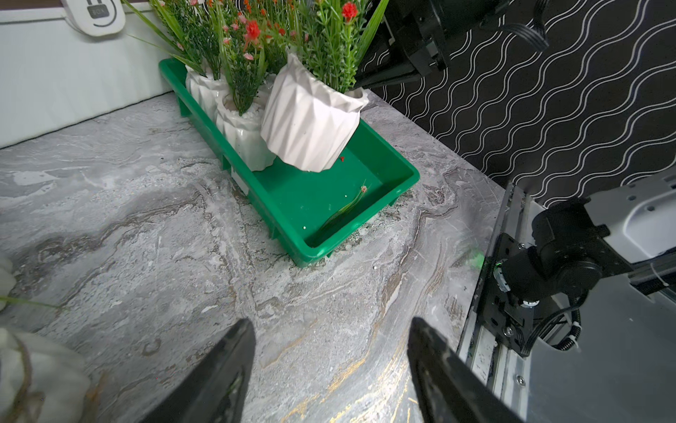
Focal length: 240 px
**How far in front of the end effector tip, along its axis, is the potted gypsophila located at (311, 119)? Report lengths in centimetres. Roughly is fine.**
16 centimetres

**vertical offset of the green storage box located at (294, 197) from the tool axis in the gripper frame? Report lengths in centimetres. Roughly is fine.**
Down by 7 centimetres

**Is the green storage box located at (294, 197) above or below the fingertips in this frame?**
Above

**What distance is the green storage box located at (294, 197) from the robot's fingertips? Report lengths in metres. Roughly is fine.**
0.27 metres

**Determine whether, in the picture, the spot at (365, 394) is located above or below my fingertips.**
Below

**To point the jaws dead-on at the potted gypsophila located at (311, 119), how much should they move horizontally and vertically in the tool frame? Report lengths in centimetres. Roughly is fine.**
Left by 2 centimetres and up by 5 centimetres

